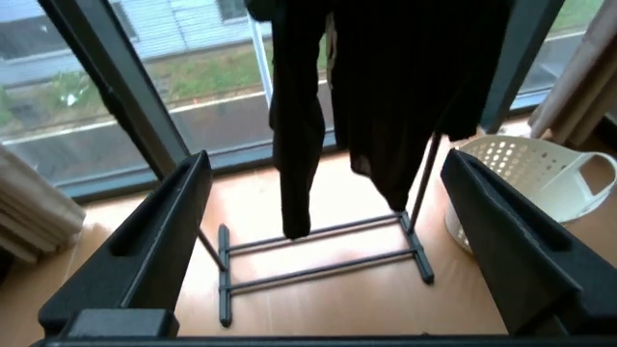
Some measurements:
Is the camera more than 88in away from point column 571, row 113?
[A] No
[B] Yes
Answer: A
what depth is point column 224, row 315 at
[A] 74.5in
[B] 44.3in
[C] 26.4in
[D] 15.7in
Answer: B
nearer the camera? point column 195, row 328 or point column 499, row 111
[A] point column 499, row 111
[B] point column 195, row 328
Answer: B
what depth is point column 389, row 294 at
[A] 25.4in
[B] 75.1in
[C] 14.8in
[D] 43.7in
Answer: D
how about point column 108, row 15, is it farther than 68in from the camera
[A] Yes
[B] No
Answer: B
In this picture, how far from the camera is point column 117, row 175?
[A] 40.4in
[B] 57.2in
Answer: B
